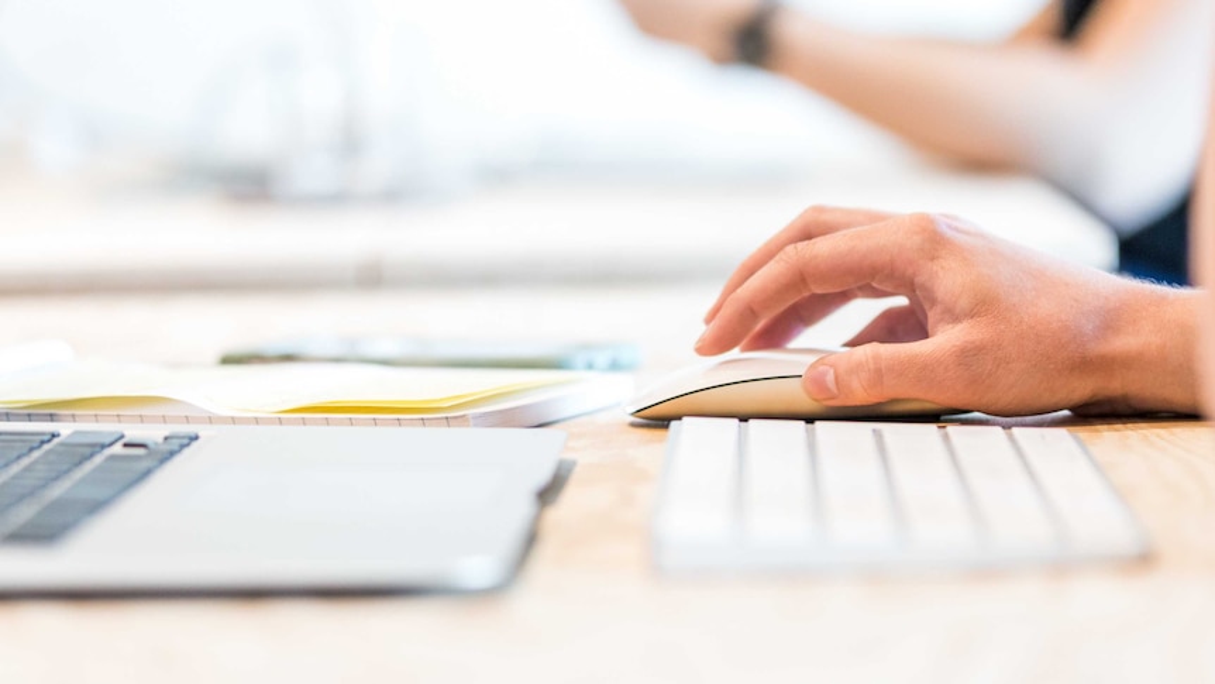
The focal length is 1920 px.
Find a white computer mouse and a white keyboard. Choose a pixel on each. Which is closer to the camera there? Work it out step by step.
White computer mouse: pixel (757, 391), depth ≈ 61.9 cm
White keyboard: pixel (884, 498), depth ≈ 51.3 cm
Depths: 51.3 < 61.9
Closer: white keyboard
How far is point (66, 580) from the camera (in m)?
0.48
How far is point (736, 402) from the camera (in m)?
0.62
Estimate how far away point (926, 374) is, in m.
0.61
